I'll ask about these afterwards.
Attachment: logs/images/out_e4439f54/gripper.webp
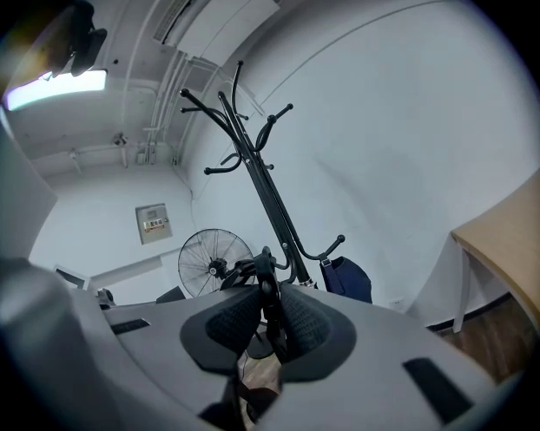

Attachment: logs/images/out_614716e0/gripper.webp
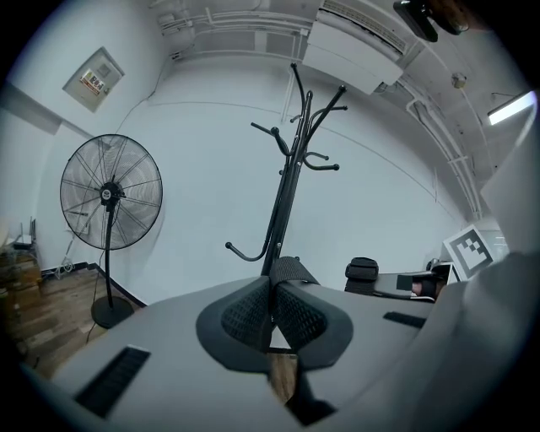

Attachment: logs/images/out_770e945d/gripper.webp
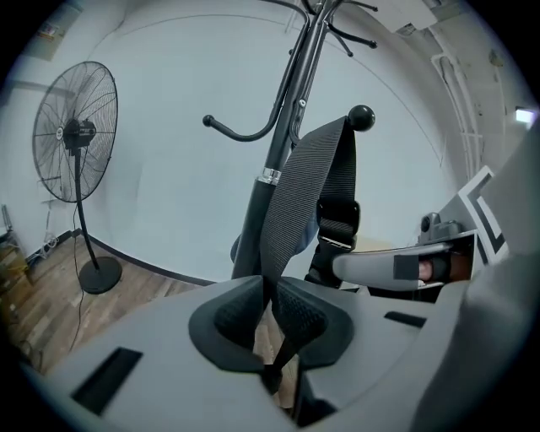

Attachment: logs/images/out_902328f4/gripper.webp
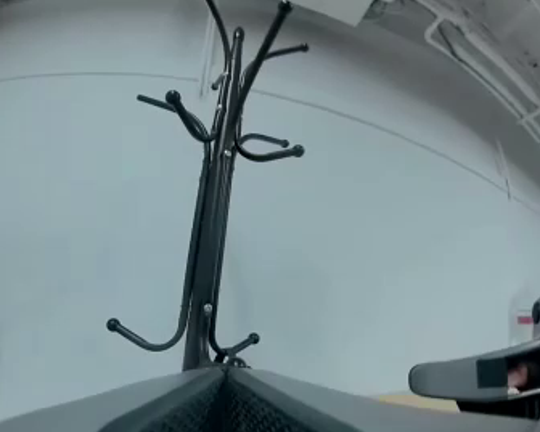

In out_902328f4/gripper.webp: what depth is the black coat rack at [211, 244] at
36.2cm

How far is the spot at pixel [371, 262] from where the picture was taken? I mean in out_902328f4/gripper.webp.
120.3cm

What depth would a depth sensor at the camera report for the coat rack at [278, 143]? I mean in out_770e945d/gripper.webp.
17.7cm

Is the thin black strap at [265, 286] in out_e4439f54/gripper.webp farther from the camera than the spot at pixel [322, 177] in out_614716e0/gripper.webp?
nope

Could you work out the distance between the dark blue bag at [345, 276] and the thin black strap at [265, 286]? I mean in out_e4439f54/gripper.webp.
28.1cm

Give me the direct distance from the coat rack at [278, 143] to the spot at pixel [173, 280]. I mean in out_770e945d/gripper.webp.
143.0cm

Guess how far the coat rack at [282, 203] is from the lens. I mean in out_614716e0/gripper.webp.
38.6cm

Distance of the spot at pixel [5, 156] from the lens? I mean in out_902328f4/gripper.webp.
78.3cm

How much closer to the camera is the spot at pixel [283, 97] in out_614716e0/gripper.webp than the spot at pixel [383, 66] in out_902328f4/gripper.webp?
69.7cm

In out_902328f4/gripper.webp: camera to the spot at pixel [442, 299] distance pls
131.8cm

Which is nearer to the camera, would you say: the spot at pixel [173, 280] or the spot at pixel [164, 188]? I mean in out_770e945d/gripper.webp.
the spot at pixel [164, 188]

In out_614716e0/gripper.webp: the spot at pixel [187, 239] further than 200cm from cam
nope

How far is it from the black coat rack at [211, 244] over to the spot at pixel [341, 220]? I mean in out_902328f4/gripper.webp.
96.5cm

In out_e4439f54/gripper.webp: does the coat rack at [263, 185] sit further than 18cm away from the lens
yep

